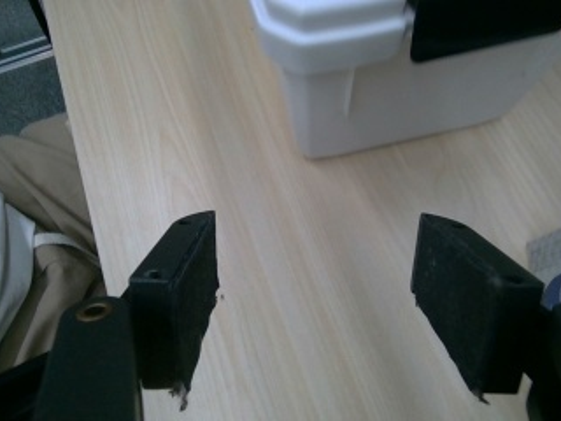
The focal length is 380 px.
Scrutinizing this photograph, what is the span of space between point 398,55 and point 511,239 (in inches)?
6.20

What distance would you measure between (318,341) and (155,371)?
18.3cm

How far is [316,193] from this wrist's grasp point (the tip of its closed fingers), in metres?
0.163

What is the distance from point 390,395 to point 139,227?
201 millimetres

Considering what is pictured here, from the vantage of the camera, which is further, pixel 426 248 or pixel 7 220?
pixel 7 220

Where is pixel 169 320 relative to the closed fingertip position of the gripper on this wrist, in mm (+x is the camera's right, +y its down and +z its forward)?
(-29, 14, -42)

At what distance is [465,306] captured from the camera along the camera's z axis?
0.259 feet

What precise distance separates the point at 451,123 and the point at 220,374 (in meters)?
0.223

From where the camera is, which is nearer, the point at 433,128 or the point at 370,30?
the point at 370,30

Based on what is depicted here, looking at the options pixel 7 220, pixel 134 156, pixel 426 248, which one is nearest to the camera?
pixel 426 248

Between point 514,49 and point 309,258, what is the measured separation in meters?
0.164

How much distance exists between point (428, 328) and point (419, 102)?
0.139m

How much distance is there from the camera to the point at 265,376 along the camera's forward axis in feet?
0.783

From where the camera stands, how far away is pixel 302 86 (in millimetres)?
183

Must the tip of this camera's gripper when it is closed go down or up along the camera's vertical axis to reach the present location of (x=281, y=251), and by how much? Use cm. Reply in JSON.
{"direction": "down", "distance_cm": 2.2}

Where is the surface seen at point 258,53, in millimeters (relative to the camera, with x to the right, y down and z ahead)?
(-18, -130, 315)

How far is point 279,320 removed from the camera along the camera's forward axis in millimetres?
248

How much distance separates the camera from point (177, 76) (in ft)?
1.031

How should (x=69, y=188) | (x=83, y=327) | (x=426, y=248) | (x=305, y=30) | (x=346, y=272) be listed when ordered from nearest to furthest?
(x=83, y=327)
(x=426, y=248)
(x=305, y=30)
(x=346, y=272)
(x=69, y=188)

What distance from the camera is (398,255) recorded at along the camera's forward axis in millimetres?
256

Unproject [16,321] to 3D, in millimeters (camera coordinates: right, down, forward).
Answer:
(-233, 99, 333)

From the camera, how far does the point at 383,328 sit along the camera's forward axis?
24.2cm

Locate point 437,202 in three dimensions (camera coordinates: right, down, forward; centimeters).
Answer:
(10.9, -0.5, 26.5)

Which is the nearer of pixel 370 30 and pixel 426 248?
pixel 426 248

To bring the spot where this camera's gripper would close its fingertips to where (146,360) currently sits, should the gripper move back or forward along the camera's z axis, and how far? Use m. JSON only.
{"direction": "back", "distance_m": 0.039}

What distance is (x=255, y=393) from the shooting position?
236 mm

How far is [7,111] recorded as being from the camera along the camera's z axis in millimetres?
1122
